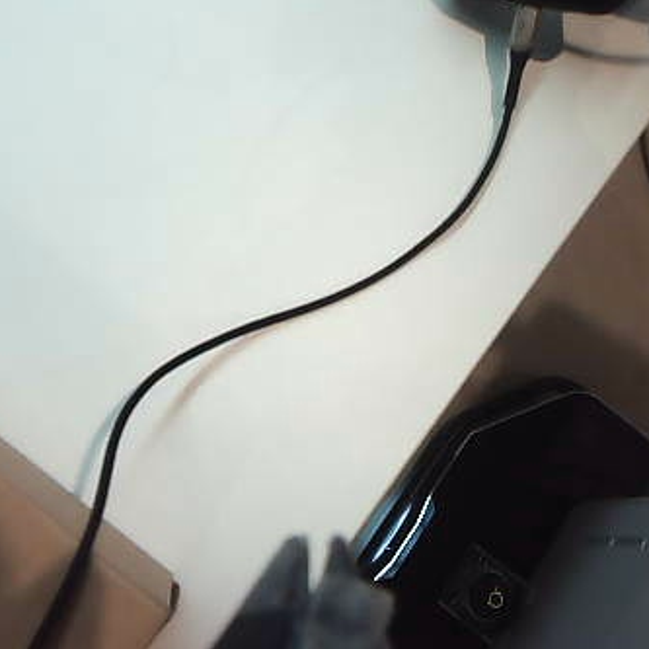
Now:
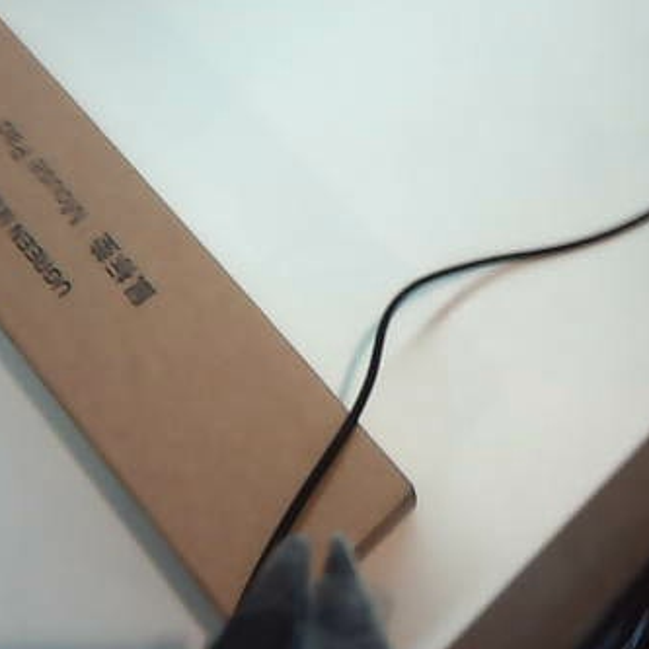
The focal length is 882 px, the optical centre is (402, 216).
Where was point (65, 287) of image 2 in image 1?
out of view
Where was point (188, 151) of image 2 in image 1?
out of view
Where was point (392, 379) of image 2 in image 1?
[141, 452]
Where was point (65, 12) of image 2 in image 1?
out of view
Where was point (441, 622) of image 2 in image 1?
out of view
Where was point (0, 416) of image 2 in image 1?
out of view
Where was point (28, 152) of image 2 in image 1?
out of view
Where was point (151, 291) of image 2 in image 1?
out of view
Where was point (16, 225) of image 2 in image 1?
out of view
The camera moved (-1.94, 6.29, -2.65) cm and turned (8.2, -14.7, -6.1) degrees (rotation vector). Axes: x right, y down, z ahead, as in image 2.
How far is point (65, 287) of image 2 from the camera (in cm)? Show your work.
In image 1: out of view, so can't triangulate
Depth: about 29.5 cm
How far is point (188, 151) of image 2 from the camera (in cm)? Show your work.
In image 1: out of view, so can't triangulate
Depth: about 38.7 cm
